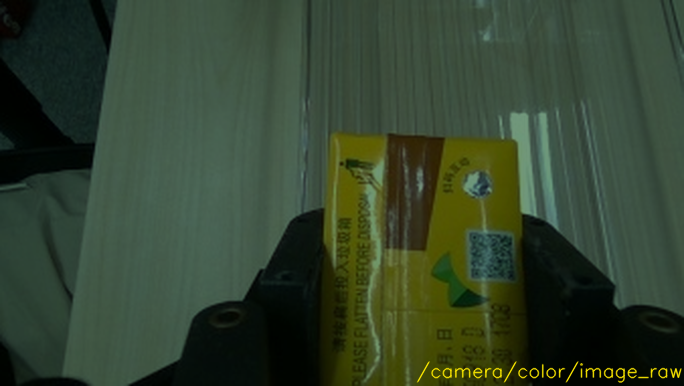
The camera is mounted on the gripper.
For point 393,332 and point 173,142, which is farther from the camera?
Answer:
point 173,142
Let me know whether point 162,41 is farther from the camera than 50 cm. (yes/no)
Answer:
no
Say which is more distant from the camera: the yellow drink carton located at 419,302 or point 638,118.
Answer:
point 638,118
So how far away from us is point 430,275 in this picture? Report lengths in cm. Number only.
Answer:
6.9
